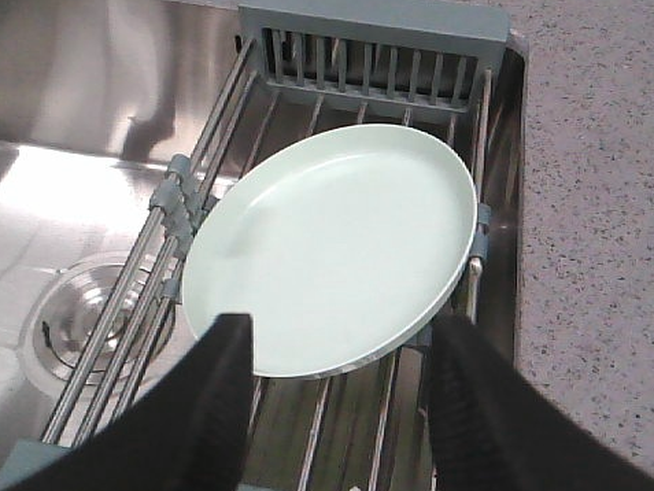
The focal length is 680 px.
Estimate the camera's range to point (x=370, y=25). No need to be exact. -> Roughly 44 cm
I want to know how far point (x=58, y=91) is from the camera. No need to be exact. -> Roughly 57 cm
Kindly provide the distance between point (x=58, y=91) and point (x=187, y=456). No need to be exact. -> Roughly 56 cm
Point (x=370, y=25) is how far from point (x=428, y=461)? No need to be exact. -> Roughly 27 cm
